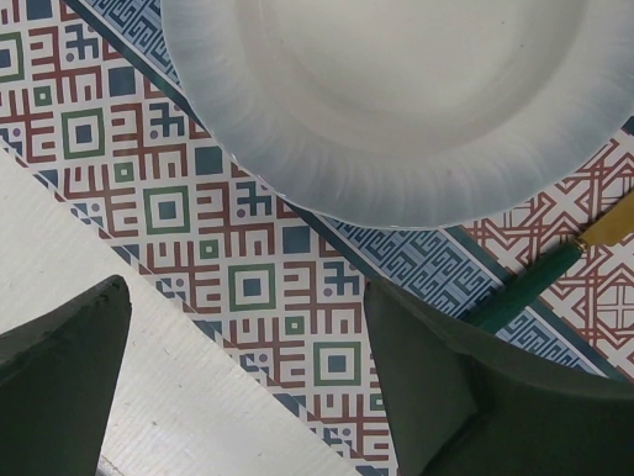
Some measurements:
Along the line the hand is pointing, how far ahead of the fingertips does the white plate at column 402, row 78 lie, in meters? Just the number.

0.119

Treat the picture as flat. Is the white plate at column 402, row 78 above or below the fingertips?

above

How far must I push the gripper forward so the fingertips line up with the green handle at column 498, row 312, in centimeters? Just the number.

3.8

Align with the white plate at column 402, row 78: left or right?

right

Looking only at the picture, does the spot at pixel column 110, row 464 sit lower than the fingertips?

yes

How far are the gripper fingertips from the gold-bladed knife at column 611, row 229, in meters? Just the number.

0.192

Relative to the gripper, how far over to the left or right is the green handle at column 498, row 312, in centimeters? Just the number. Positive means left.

-12.4

